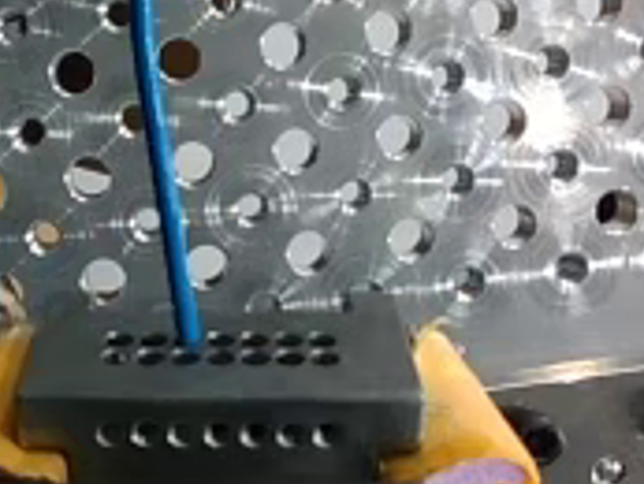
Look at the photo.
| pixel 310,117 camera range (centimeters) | 21.3 |
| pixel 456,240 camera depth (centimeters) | 22.0 |
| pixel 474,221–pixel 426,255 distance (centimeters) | 1.1 |
